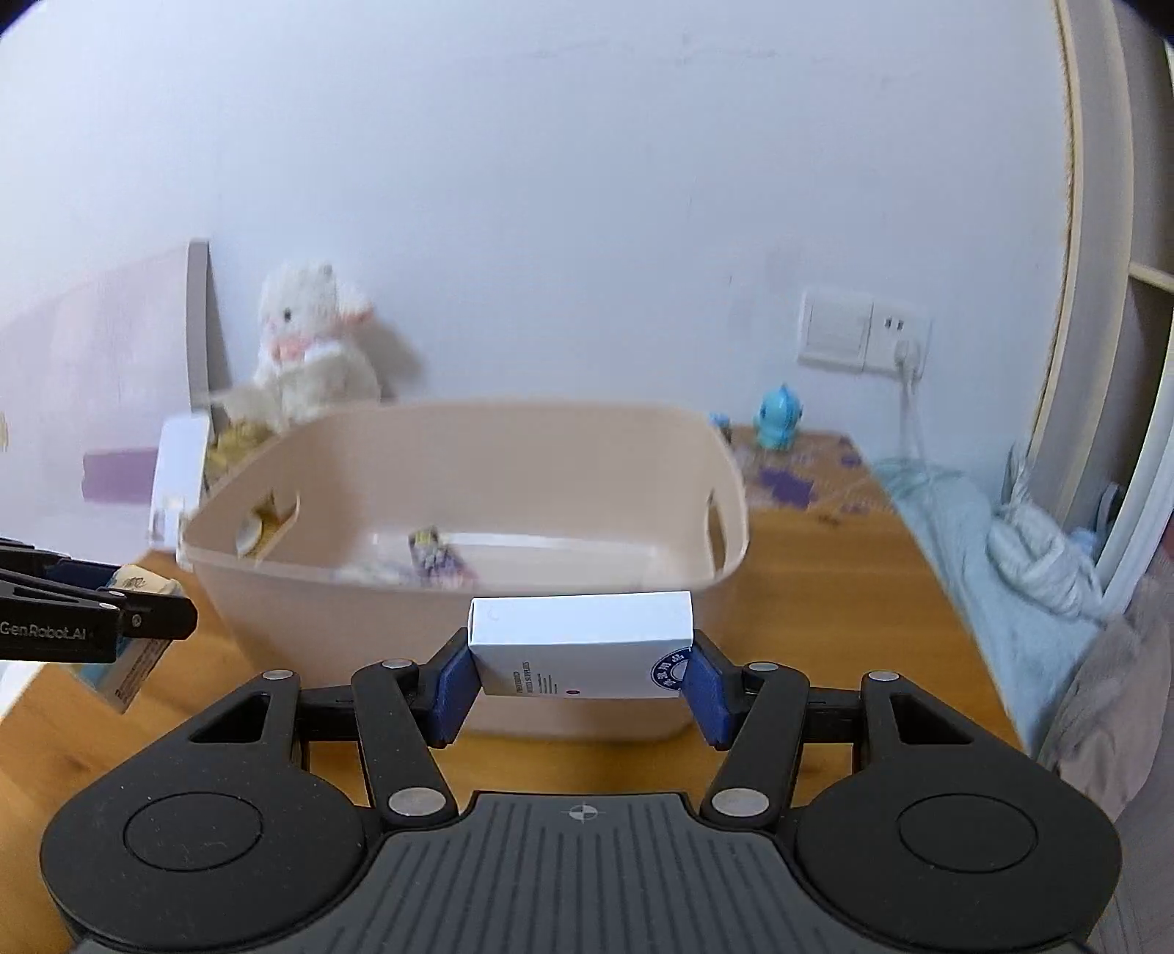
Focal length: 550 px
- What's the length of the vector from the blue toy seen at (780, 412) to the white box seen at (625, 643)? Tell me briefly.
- Looks like 507 millimetres.
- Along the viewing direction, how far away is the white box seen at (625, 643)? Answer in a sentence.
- That's 122 millimetres.
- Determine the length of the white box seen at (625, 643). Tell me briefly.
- Looks like 51 millimetres.
